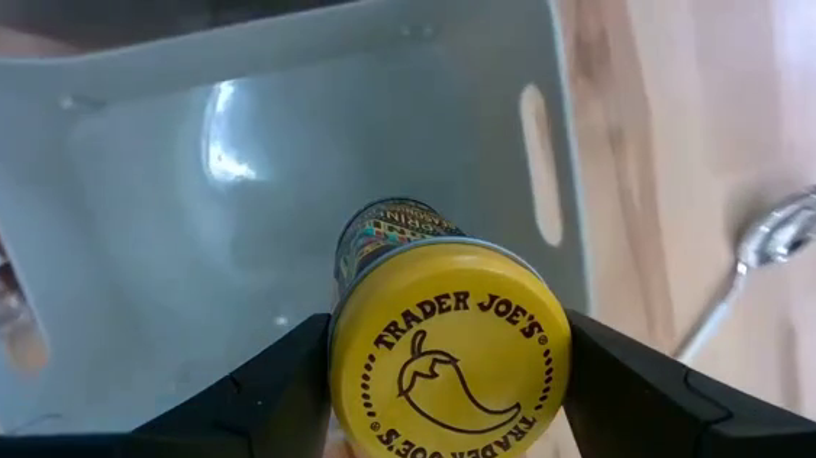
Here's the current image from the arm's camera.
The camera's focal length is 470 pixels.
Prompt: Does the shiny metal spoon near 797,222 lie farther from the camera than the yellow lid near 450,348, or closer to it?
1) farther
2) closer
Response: 1) farther

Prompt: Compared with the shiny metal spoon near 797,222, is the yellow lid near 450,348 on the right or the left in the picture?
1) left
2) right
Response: 1) left

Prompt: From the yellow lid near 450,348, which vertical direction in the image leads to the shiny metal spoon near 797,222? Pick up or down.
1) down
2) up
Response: 2) up

